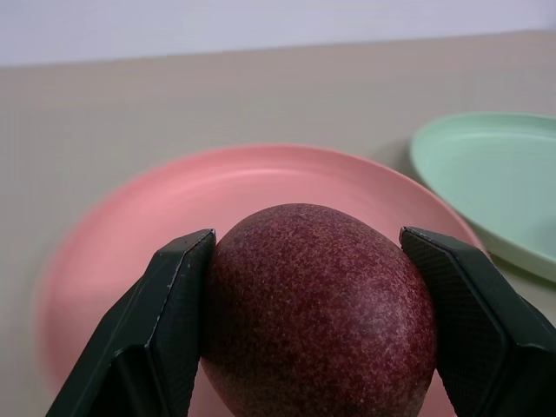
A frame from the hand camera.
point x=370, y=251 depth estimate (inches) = 3.0
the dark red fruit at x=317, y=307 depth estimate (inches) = 2.7
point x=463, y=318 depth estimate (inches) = 2.7
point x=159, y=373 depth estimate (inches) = 2.4
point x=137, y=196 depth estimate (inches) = 7.7
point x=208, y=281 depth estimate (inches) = 3.3
